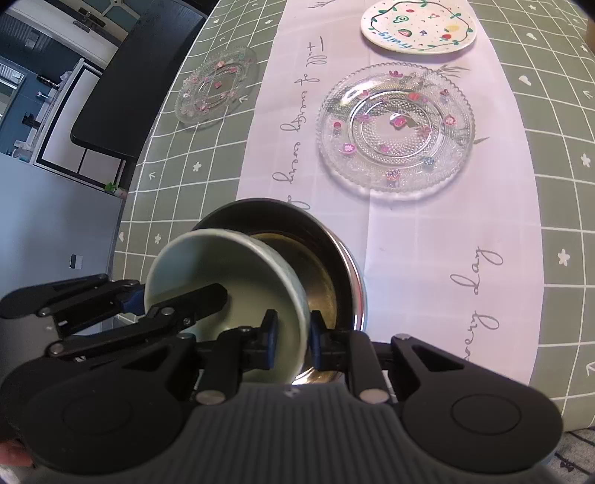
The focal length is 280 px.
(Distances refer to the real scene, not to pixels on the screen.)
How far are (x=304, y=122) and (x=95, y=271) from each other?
174.2 centimetres

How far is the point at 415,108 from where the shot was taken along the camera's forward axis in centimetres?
22.0

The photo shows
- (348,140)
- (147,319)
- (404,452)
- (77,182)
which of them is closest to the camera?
(404,452)

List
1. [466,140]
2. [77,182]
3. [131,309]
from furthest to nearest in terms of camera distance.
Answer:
[77,182]
[466,140]
[131,309]

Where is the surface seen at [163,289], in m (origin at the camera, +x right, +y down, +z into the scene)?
(-0.071, 0.021, 0.140)

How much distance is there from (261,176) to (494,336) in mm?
260

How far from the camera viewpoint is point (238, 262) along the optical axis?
0.476 feet

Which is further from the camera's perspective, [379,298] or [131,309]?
[379,298]

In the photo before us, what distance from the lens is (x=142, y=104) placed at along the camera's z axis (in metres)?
0.40

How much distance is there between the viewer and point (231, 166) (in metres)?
0.30

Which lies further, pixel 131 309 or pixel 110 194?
pixel 110 194

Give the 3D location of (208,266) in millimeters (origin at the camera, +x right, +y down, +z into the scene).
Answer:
(-46, 9, 147)

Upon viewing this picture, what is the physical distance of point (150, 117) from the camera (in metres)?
0.41

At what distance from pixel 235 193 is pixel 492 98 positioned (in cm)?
28.7

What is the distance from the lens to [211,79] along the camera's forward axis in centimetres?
35.9

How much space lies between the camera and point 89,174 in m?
1.37

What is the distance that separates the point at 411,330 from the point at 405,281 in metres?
0.04

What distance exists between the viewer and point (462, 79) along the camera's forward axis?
0.20 meters

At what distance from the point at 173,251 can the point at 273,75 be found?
0.937 ft

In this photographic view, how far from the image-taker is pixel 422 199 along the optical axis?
207mm

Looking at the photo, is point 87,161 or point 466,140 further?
point 87,161

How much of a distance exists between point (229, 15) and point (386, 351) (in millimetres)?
623

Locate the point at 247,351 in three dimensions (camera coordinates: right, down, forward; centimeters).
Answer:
(-1.6, 3.4, 9.0)
